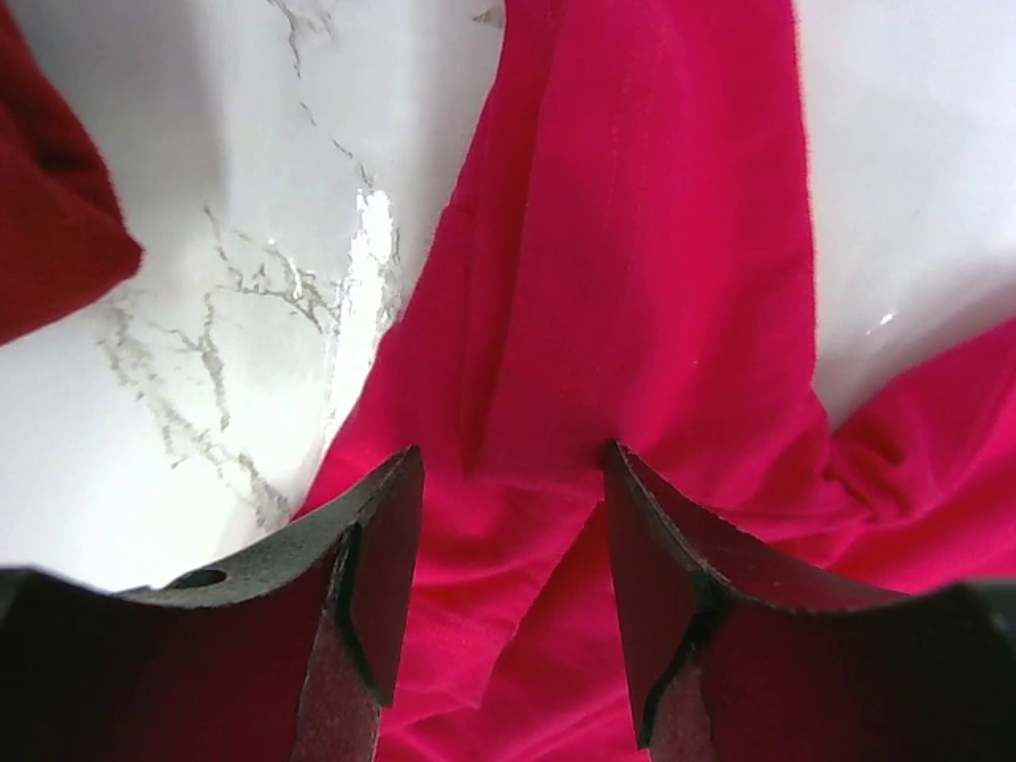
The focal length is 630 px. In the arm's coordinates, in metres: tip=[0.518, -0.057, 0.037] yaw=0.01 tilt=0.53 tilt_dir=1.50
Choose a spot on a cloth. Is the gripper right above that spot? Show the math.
Cloth: pixel (615, 286)
Spot straight below the gripper: (509, 458)
Offset right in the image ≈ 0.024 m
Offset up in the image ≈ 0.041 m
Image right, in the arm's axes = (cos(yaw), sin(yaw)) = (cos(0.01), sin(0.01)) = (1.000, 0.010)
Image up, in the arm's axes = (-sin(yaw), cos(yaw)) = (-0.010, 1.000)
Move = offset right × image right + offset up × image up = 0.024 × (1.000, 0.010) + 0.041 × (-0.010, 1.000) = (0.024, 0.041) m
New position = tip + move = (0.518, -0.057) + (0.024, 0.041) = (0.542, -0.016) m
Distance to move = √(0.024² + 0.041²) = 0.048 m
Lined up (within 0.02 m)? 0.048 ≥ 0.02, so no
